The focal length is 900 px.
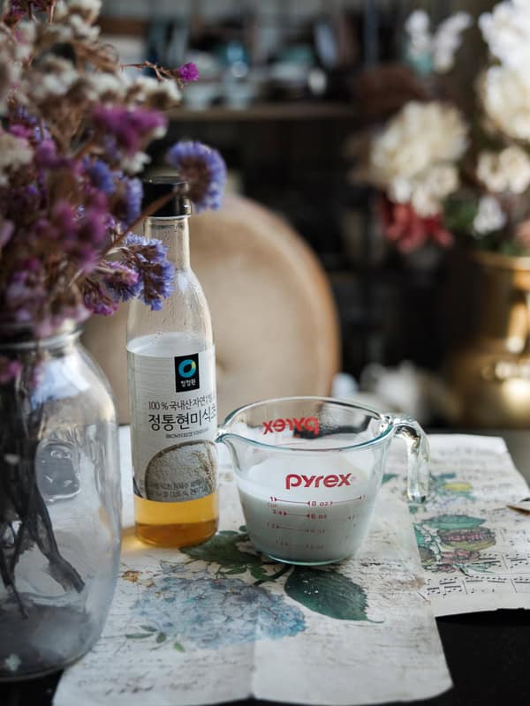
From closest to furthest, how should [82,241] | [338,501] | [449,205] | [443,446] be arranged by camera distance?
[82,241] → [338,501] → [443,446] → [449,205]

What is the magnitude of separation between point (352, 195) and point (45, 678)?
2.34 meters

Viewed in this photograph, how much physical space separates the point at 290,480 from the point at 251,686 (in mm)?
171

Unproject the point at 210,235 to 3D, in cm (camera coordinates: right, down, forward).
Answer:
(-9, -19, 141)

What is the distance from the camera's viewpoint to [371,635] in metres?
0.61

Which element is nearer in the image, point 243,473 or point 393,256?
point 243,473

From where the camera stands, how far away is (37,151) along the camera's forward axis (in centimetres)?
50

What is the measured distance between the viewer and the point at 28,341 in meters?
0.51

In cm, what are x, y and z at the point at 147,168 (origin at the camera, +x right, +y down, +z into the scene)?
(-33, -52, 254)

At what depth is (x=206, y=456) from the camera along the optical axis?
712 millimetres

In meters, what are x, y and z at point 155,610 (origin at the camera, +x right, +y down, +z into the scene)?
(-0.08, 0.19, 0.65)

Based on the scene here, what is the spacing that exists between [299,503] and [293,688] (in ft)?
0.51

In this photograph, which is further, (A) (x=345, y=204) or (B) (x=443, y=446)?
(A) (x=345, y=204)

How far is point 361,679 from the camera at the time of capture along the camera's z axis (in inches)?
22.1

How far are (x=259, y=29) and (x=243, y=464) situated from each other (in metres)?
2.17

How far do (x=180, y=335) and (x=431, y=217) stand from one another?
1095mm

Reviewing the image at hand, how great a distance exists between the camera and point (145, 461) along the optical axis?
699 millimetres

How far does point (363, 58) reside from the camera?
2527 millimetres

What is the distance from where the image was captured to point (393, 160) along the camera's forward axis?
1.66m

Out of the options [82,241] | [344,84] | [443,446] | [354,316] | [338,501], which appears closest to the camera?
[82,241]

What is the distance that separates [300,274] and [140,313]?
0.76 meters

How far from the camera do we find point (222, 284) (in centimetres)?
143

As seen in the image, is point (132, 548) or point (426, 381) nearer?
point (132, 548)
